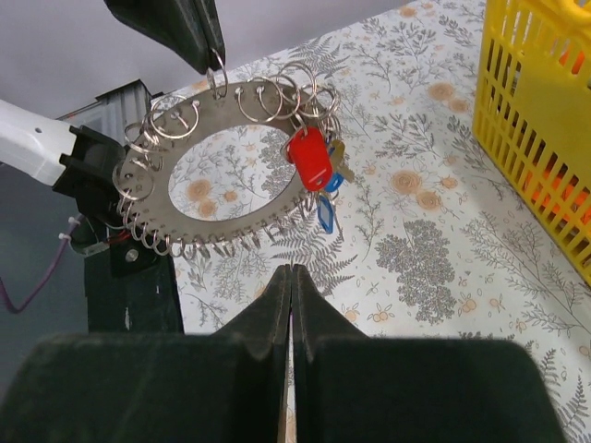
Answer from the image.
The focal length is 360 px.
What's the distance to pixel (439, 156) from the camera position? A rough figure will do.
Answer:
about 20 inches
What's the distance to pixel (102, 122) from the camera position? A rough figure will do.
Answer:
about 27 inches
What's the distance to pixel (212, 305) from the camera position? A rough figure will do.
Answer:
about 18 inches
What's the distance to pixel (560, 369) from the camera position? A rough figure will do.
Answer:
about 14 inches
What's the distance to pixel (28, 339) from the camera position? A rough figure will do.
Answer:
about 19 inches
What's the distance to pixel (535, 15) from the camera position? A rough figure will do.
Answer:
about 12 inches
